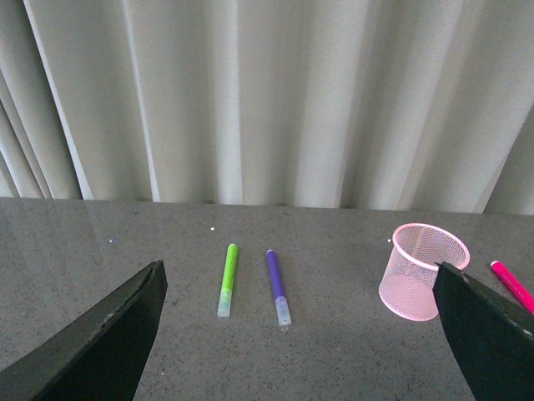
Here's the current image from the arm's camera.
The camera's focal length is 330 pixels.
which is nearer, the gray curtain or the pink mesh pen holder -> I'd say the pink mesh pen holder.
